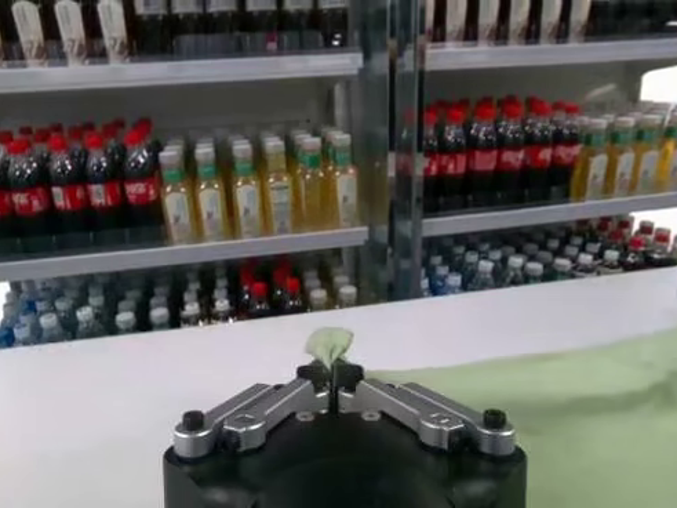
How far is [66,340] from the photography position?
916 millimetres

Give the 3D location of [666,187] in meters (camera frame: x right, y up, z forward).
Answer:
(0.817, 0.166, 1.204)

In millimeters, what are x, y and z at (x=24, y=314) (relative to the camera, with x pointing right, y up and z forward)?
(-728, -138, 987)

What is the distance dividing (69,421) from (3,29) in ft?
2.693

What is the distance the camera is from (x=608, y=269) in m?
1.209

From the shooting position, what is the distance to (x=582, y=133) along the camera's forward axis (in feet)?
3.707

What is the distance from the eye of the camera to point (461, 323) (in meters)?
0.448

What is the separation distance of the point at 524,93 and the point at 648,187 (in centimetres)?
43.4

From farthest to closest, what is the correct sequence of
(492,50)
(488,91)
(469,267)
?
(488,91), (469,267), (492,50)

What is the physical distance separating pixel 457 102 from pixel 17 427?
3.758 feet

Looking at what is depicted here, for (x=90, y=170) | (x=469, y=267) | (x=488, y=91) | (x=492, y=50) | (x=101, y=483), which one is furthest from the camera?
(x=488, y=91)

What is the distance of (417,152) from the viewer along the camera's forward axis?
87.6 centimetres

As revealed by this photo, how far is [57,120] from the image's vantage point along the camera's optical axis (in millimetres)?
1091

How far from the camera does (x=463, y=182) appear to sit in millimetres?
1088

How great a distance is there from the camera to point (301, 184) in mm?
975

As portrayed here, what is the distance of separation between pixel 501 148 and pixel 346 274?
470 mm

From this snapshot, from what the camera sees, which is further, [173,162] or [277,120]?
[277,120]

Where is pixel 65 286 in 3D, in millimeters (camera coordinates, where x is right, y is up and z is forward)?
(-681, -80, 1074)

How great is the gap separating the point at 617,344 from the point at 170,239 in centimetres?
80.8

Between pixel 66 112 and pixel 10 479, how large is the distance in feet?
3.522

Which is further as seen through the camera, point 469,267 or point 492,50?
point 469,267

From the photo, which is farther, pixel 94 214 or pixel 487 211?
pixel 487 211

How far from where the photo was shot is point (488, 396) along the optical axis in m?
0.330
